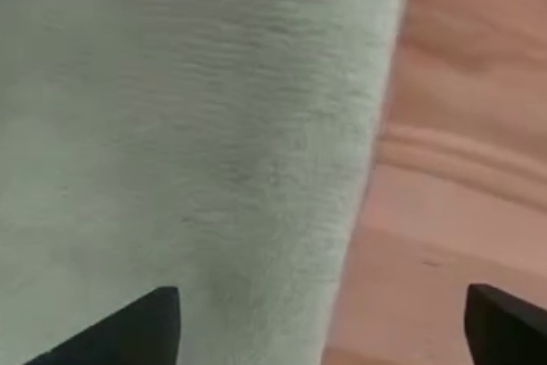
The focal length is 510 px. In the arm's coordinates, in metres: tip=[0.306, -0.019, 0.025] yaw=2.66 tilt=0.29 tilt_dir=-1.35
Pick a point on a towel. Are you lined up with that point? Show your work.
Towel: pixel (71, 106)
Going straight down, the gripper lands at: (343, 269)
Offset right in the picture: about -0.078 m
Offset up in the picture: about 0.045 m
Picture right, in the arm's axes = (cos(yaw), sin(yaw)) = (cos(2.66), sin(2.66)) = (-0.886, 0.463)
Picture up, in the arm's axes = (-sin(yaw), cos(yaw)) = (-0.463, -0.886)
Move = offset right * picture right + offset up * picture up = -0.078 * (-0.886, 0.463) + 0.045 * (-0.463, -0.886) = (0.048, -0.076) m
Target = tip + move = (0.306, -0.019) + (0.048, -0.076) = (0.354, -0.095) m
Distance to move = sqrt(0.048^2 + (-0.076)^2) = 0.090 m
Lined up (within 0.02 m)? 0.090 >= 0.02, so no
